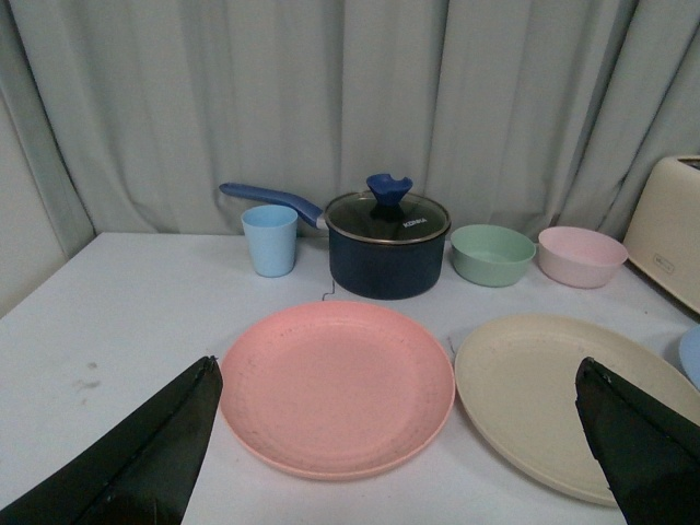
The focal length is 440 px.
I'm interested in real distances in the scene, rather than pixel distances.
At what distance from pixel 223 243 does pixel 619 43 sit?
624mm

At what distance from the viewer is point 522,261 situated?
0.59 m

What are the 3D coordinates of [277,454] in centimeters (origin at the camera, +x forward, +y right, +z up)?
(37.2, -6.2, -15.9)

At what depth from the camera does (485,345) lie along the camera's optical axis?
0.48m

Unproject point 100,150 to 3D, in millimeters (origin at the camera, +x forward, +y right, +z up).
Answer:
(625, -360, 171)

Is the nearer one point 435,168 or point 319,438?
point 319,438

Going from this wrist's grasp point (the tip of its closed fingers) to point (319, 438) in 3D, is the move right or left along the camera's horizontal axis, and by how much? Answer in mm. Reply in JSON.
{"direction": "left", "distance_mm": 36}

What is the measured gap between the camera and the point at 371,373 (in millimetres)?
465

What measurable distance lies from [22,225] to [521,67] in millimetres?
687

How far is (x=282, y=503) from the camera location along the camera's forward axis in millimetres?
341

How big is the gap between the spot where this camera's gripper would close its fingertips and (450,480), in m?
0.31

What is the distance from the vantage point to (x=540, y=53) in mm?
555

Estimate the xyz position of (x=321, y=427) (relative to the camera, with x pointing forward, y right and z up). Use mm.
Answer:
(403, -27, -146)

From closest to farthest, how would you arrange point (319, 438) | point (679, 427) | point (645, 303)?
point (679, 427), point (319, 438), point (645, 303)

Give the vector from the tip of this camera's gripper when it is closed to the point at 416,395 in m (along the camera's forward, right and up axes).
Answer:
(0.331, 0.057, -0.104)

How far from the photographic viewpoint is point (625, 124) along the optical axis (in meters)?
0.59

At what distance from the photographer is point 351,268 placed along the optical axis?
0.57 meters

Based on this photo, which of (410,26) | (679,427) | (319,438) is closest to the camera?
(679,427)

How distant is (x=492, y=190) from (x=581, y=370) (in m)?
0.59

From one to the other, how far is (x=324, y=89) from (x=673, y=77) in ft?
1.50

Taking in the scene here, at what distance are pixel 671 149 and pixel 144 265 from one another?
775mm

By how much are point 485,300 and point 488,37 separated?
331 mm

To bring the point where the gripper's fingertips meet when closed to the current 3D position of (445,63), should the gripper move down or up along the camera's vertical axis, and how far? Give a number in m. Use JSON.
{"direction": "up", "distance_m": 0.278}

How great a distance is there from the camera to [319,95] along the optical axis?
1.911 ft

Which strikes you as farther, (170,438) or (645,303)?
(645,303)

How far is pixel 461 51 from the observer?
0.54 metres

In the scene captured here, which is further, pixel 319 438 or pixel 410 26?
pixel 410 26
